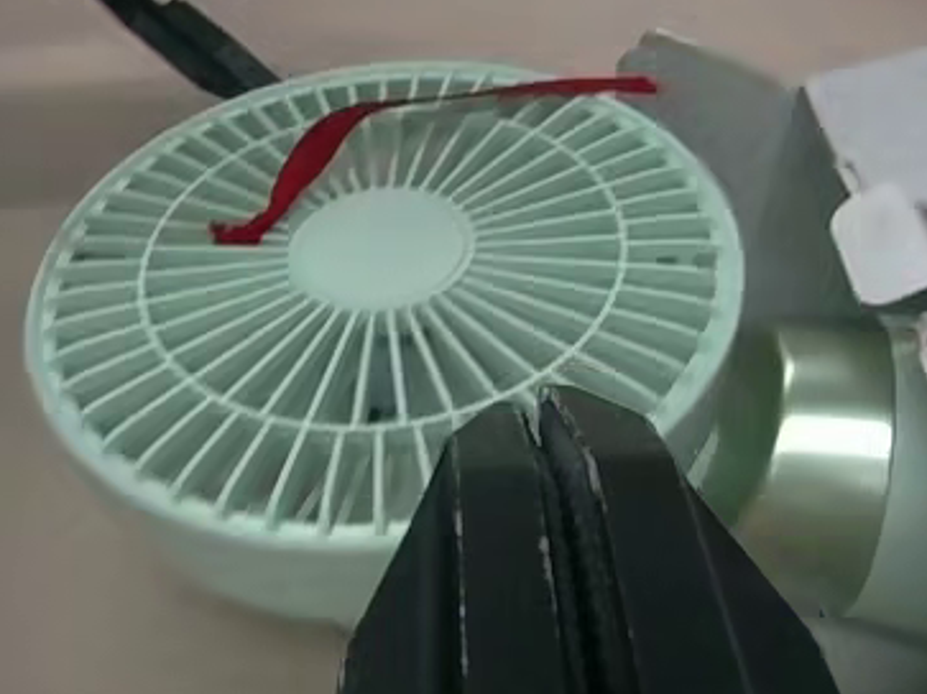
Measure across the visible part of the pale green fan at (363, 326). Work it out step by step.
Real span ~ 12.2 cm
Opposite edges: (77, 461), (701, 168)
Span in pixels = sqrt((701 - 77)**2 + (461 - 168)**2) = 689 px
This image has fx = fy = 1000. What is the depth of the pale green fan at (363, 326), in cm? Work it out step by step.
Distance = focal length * real span / span in pixels = 1000 * 12.2 / 689 = 17.7 cm
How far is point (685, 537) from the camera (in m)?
0.07
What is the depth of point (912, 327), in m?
0.15
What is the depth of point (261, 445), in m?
0.16
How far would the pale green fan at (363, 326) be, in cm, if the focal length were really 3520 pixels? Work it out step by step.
Distance = focal length * real span / span in pixels = 3520 * 12.2 / 689 = 62.3 cm
